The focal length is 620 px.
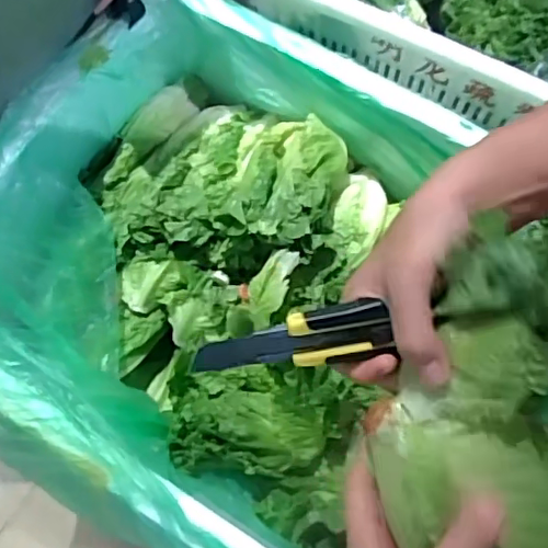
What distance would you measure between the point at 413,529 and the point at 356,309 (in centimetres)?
11.1

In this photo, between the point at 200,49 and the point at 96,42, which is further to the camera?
the point at 200,49

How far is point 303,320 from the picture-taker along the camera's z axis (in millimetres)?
327

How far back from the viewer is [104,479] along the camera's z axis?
48.8 centimetres

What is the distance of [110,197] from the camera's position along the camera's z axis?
0.69m

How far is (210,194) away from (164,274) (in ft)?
0.34

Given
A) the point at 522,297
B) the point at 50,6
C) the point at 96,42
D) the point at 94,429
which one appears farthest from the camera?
the point at 96,42

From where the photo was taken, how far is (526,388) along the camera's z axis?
0.29 metres

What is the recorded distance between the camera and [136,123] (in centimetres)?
69.8

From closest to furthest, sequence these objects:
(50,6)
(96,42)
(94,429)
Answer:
1. (94,429)
2. (50,6)
3. (96,42)

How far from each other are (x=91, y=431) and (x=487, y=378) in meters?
0.32

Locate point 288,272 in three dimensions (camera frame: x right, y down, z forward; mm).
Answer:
(15, -2, 614)

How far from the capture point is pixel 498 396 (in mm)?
294

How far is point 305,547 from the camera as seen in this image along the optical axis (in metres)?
0.53

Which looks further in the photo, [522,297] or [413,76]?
[413,76]

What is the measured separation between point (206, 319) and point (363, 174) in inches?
9.34

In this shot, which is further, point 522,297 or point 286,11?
point 286,11

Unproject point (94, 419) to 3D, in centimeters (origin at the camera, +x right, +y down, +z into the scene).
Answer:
(-14.3, 11.5, 49.3)

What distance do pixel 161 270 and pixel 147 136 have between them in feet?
0.51

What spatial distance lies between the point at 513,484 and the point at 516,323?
79 mm

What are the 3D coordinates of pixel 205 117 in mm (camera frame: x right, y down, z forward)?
(-80, -182, 718)

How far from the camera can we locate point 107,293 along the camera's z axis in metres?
0.68

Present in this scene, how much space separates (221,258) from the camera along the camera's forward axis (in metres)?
0.67
